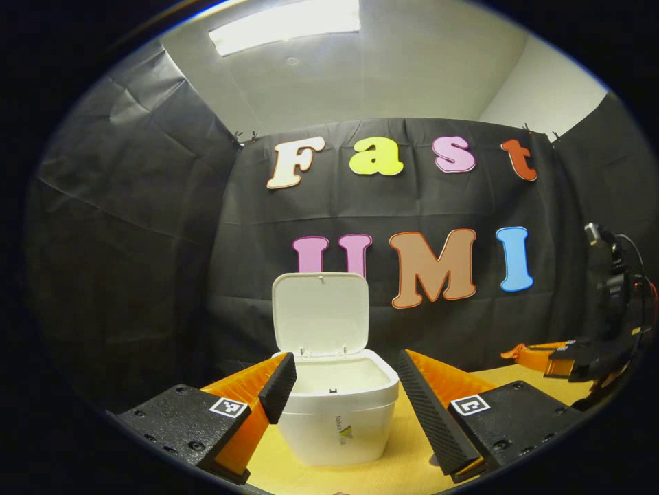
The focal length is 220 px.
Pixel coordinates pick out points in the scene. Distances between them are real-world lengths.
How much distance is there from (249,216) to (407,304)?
2.591 ft

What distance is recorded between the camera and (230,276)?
87.6 centimetres

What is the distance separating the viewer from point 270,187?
3.125 feet

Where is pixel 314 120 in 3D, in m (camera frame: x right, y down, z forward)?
(-0.194, -1.516, 1.931)

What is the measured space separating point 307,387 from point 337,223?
650 mm

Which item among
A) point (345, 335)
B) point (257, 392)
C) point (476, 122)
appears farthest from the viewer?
point (476, 122)

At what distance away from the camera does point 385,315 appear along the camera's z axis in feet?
2.459

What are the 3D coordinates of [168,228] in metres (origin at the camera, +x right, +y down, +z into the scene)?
(-0.550, -0.073, 0.587)

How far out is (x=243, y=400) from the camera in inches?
2.96

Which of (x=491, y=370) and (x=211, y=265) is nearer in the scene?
(x=491, y=370)

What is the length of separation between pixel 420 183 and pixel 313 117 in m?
1.751

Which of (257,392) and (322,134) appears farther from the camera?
(322,134)

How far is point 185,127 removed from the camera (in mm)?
563

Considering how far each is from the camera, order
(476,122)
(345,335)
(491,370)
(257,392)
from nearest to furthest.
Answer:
(257,392), (345,335), (491,370), (476,122)

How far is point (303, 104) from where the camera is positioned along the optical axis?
5.589ft

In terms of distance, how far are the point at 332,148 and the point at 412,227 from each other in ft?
1.834

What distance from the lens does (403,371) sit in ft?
0.392

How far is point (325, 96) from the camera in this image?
159.7 centimetres

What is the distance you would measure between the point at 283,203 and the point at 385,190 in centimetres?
43.9

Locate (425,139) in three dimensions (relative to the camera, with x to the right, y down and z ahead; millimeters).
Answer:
(425, -558, 801)

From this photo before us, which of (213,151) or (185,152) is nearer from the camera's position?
(185,152)

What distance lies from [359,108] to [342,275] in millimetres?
2109

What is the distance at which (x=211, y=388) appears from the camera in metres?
0.076
